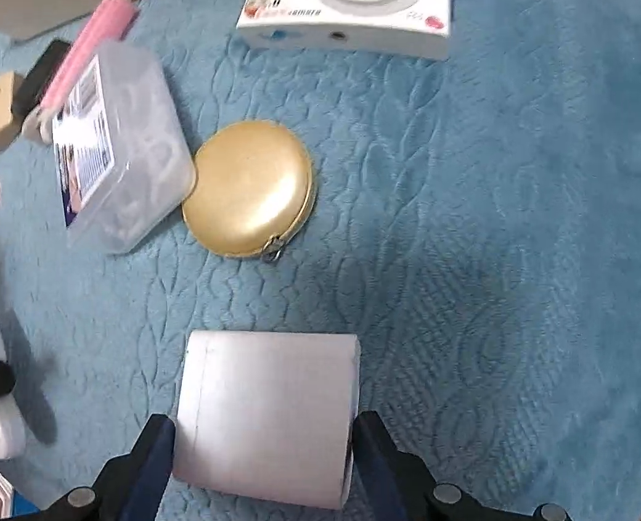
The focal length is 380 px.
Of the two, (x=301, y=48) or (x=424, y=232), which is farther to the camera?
(x=301, y=48)

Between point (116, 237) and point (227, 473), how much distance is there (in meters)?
0.10

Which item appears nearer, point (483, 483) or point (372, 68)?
point (483, 483)

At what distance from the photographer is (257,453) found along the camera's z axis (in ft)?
0.32

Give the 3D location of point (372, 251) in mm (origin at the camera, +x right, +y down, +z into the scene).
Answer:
(18, -3, 134)

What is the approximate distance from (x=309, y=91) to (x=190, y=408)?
128 mm

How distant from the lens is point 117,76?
0.13 meters

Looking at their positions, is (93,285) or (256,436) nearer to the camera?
(256,436)

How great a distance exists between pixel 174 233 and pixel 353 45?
0.367 feet

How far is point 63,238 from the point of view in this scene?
0.17 metres

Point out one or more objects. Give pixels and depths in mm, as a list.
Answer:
- round gold tape measure (248, 189): 130 mm
- white block (269, 413): 101 mm

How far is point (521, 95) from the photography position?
0.420ft

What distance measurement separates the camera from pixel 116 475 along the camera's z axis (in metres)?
0.07

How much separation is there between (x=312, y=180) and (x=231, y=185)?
0.094ft

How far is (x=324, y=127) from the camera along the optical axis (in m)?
0.14

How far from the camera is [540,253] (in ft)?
0.39

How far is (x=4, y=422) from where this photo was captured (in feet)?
0.41

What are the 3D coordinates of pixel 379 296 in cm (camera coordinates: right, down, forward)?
(2.1, 1.2, 13.1)
